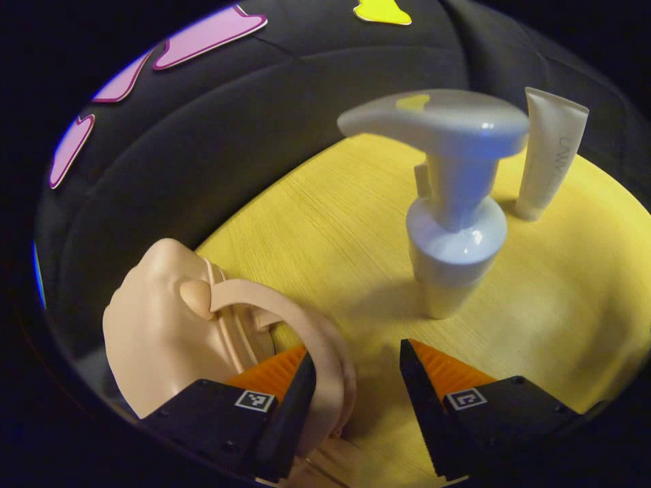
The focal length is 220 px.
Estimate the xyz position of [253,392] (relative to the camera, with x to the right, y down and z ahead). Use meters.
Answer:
(-0.034, 0.070, 0.068)

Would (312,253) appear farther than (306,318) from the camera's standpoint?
Yes

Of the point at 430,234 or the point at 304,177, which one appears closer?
the point at 430,234

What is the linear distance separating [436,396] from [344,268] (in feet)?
0.562

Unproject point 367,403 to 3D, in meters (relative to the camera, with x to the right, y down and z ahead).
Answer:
(0.030, 0.157, 0.137)

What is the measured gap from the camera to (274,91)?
0.832 feet

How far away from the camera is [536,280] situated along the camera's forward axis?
0.431 feet

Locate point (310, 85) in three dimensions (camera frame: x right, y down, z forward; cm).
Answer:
(-3.8, -29.4, 26.7)

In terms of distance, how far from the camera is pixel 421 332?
0.158 meters

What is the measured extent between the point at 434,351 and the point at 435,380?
0.035 meters

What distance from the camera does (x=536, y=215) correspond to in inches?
5.97

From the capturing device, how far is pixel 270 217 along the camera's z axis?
1.037 feet

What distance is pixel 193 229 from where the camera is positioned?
0.351 meters

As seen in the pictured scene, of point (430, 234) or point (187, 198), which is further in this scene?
point (187, 198)

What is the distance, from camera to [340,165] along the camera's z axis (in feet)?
1.071

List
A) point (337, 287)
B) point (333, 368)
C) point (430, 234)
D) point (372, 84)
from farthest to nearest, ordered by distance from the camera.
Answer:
point (372, 84), point (337, 287), point (333, 368), point (430, 234)

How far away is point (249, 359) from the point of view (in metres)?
0.132

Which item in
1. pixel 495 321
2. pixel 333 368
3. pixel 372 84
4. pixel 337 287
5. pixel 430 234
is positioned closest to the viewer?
pixel 430 234

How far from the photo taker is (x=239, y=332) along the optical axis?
148 millimetres

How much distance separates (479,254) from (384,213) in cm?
18.3

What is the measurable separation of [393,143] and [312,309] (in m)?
0.318

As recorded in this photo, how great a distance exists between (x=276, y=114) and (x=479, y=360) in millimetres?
438

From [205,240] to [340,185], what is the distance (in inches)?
10.84
